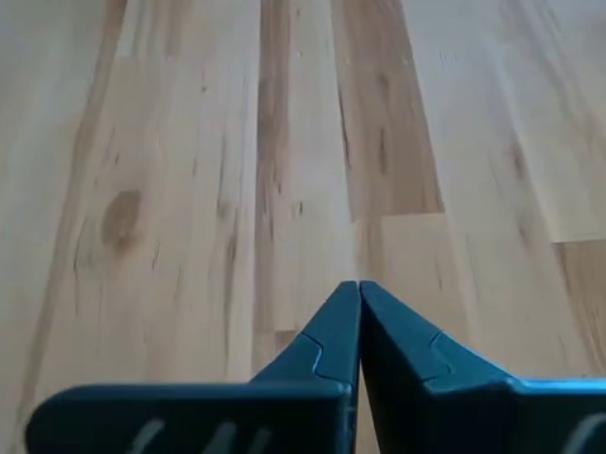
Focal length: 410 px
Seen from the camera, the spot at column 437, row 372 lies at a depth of 6.0 centimeters.
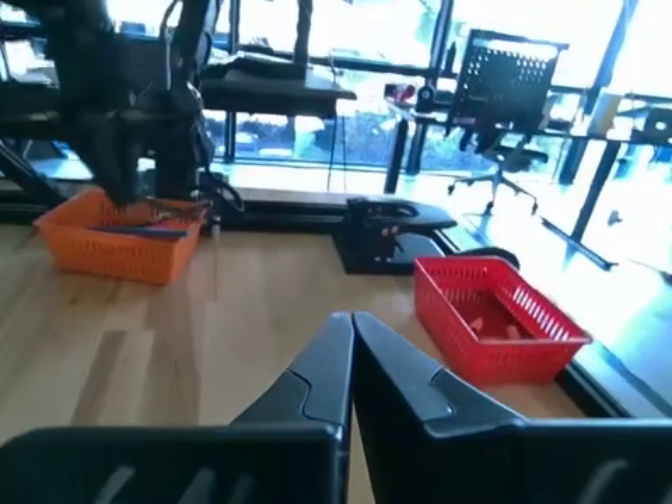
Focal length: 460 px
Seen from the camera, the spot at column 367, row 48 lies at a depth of 337.1 centimeters.
